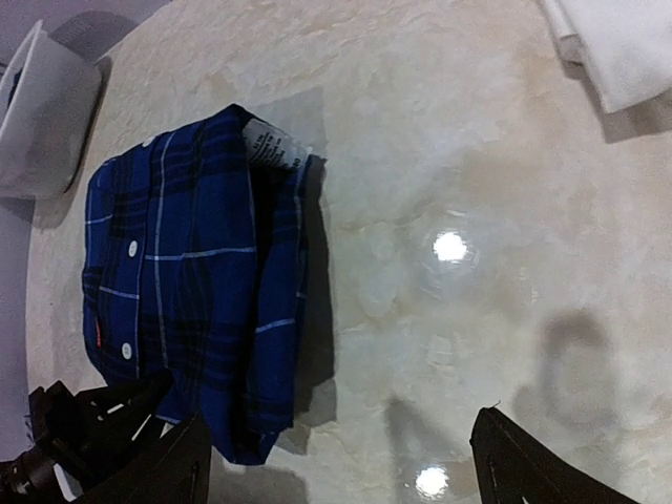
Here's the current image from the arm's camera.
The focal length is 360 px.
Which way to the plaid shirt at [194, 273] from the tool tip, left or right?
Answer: Left.
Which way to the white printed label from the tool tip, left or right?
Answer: Left.
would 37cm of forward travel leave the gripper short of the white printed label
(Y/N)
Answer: N.
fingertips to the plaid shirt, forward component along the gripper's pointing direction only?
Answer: Around 11cm.
